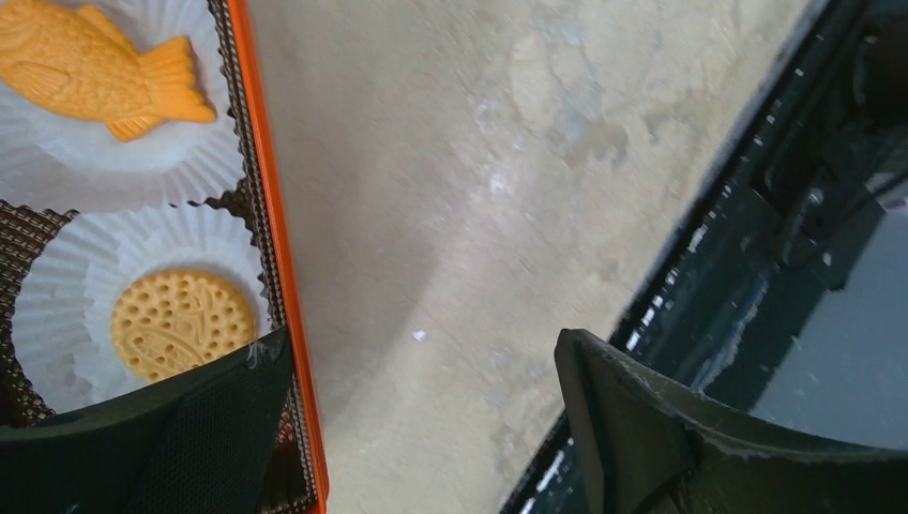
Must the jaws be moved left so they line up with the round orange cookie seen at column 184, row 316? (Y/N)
Y
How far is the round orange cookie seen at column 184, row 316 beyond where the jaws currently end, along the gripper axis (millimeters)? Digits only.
20
